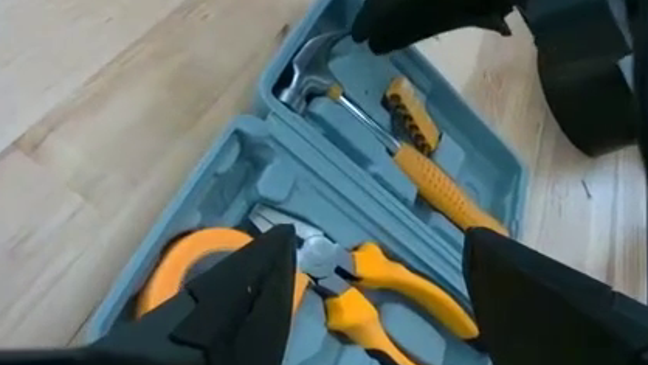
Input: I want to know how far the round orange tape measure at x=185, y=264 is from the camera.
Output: Close to 203 mm.
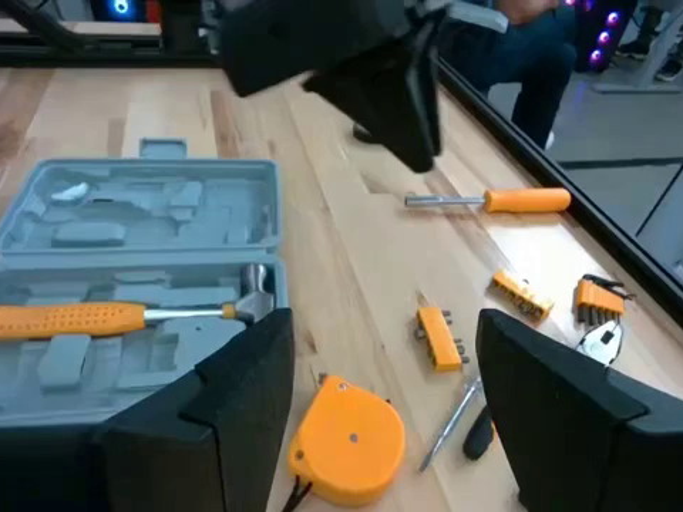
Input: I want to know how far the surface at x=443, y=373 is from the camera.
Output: Close to 307 mm.
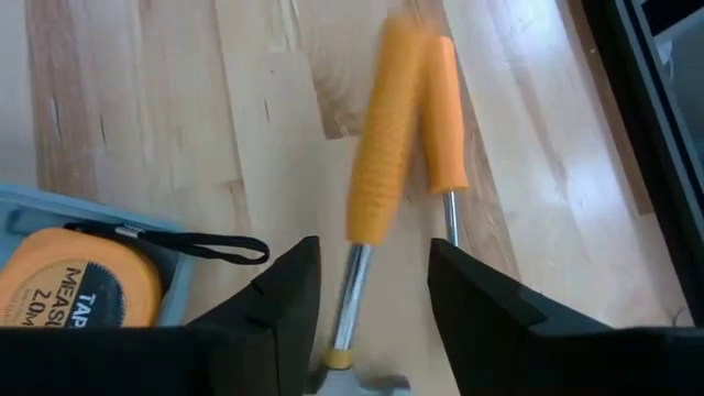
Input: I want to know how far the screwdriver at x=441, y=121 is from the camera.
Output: Close to 191 mm.
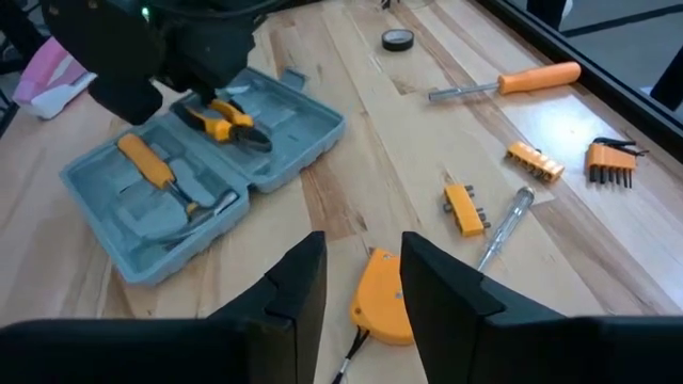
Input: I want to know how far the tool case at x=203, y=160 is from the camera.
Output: Close to 354 mm.
